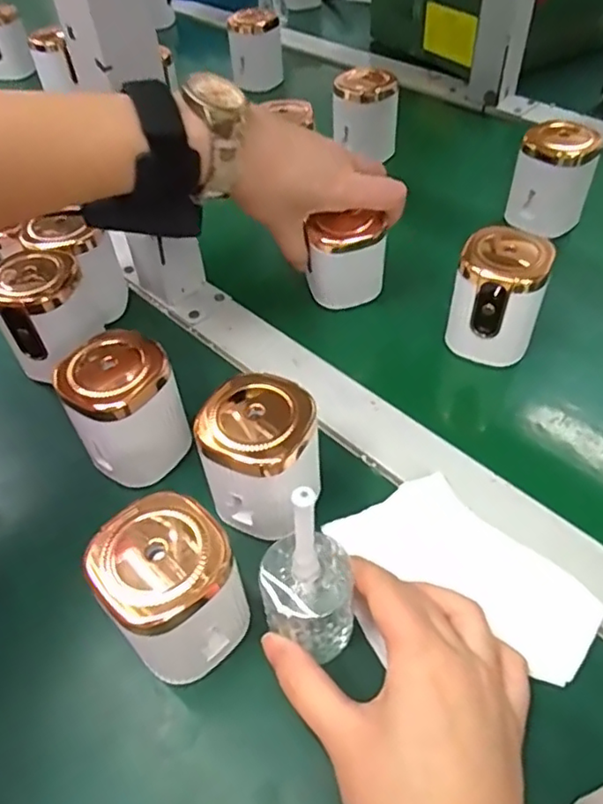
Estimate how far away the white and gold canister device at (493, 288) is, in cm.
39.3
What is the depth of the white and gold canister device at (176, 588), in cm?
27.0
